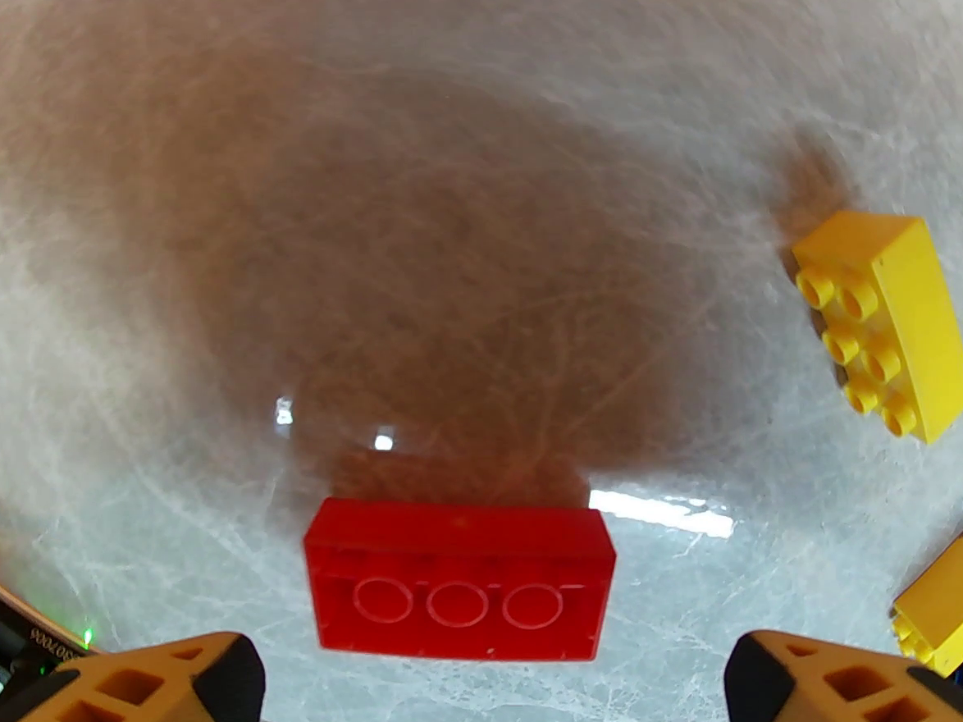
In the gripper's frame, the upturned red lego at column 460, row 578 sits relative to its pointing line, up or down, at 0.1 centimetres up.
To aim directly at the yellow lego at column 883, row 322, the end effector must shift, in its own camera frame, up.
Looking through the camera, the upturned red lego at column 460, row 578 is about 10.6 centimetres away.
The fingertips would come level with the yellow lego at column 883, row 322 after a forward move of 1.8 centimetres.
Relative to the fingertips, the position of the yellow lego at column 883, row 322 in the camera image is higher.
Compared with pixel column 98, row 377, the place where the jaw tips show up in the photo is lower.
